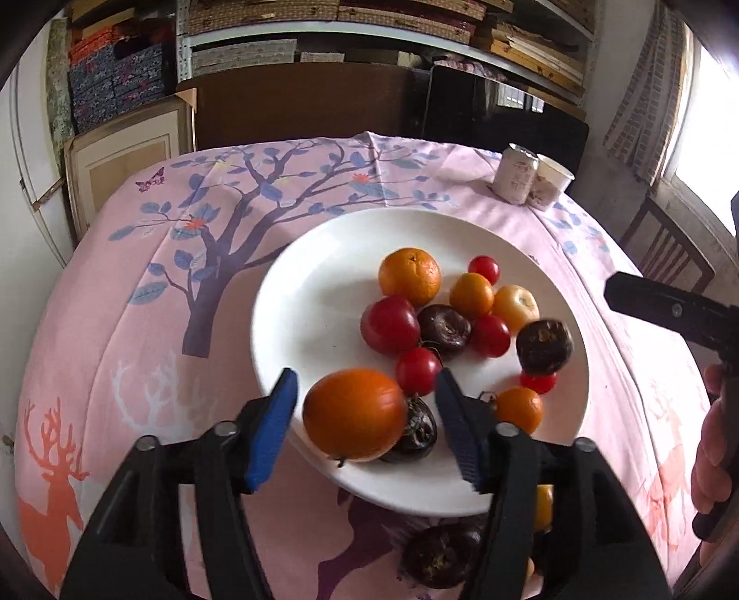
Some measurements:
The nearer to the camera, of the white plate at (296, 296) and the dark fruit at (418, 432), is the dark fruit.
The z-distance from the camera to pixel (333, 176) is 0.37 m.
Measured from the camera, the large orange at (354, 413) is 0.10 m away.
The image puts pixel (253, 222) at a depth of 0.28 m.
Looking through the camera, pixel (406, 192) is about 0.36 m away.
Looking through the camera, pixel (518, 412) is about 0.14 m away.
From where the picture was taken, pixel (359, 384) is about 0.11 m away.
